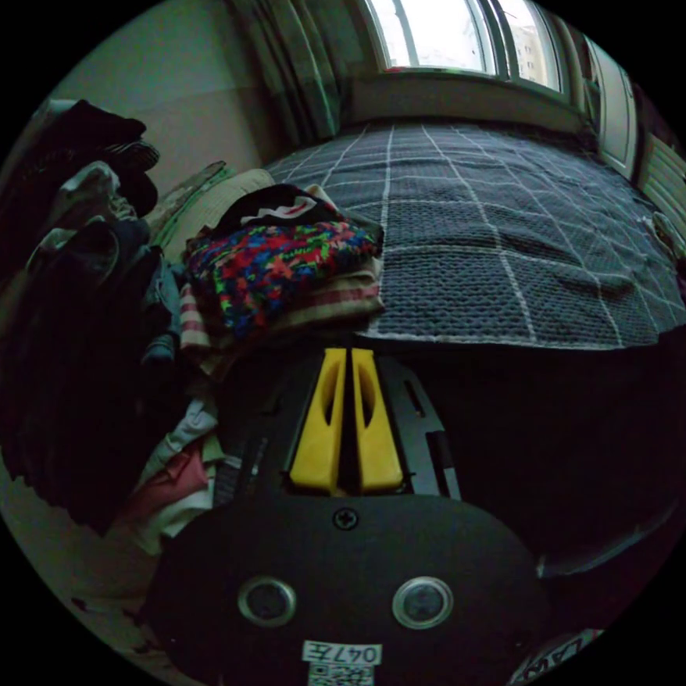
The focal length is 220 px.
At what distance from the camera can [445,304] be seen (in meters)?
0.281

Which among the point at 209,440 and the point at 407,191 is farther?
the point at 407,191

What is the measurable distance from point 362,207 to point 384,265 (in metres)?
0.218

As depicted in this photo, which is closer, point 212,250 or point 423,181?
point 212,250

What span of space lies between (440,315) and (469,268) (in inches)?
4.42

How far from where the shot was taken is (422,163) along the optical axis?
571mm

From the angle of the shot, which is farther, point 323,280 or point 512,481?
point 323,280

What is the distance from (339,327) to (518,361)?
23.1cm

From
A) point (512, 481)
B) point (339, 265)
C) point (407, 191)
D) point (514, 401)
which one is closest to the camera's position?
point (512, 481)

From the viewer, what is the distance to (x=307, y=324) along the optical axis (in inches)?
10.36

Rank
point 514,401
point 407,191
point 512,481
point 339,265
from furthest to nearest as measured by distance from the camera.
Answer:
point 407,191 → point 339,265 → point 514,401 → point 512,481

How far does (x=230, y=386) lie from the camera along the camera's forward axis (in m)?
0.279

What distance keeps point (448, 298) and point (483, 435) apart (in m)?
0.187

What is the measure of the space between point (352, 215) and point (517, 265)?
30.2 centimetres

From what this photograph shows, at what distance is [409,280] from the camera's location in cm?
32.2

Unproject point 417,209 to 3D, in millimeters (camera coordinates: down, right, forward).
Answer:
(-293, 160, 414)

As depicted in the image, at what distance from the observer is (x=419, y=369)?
240 mm

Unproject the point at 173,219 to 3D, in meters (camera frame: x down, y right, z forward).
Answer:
(-0.315, -0.430, 0.410)

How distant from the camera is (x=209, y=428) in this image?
0.226m

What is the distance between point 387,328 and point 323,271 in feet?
0.354

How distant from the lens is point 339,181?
599 millimetres

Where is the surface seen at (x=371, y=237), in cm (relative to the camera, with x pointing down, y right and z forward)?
(-14.8, 3.9, 28.9)

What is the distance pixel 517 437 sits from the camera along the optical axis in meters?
0.174
